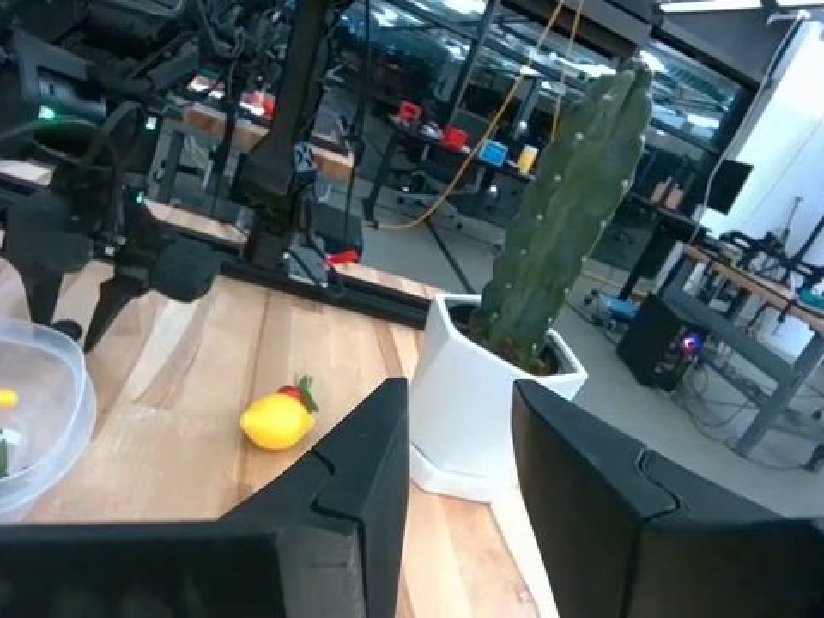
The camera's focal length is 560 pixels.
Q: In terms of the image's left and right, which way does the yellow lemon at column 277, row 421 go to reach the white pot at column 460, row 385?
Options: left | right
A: right
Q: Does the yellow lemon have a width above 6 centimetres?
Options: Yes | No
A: No
